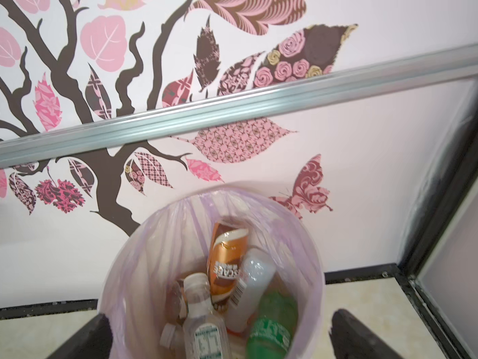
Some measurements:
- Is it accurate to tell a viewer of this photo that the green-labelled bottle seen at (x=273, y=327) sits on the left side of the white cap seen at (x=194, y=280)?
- no
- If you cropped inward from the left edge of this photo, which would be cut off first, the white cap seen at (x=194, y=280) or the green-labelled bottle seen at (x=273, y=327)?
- the white cap
